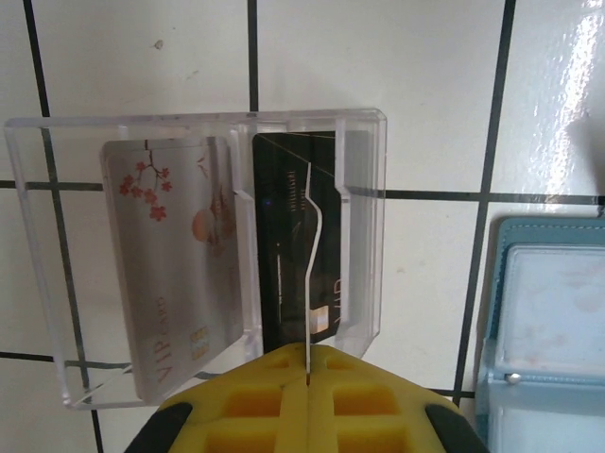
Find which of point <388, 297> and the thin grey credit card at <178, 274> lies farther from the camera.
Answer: point <388, 297>
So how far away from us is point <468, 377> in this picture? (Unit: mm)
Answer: 182
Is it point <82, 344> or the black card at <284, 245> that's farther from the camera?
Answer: point <82, 344>
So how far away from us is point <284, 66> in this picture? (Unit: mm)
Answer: 156
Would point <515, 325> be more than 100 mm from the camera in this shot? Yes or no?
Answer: yes
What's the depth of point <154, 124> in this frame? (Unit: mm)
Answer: 167
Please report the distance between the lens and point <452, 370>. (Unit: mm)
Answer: 182
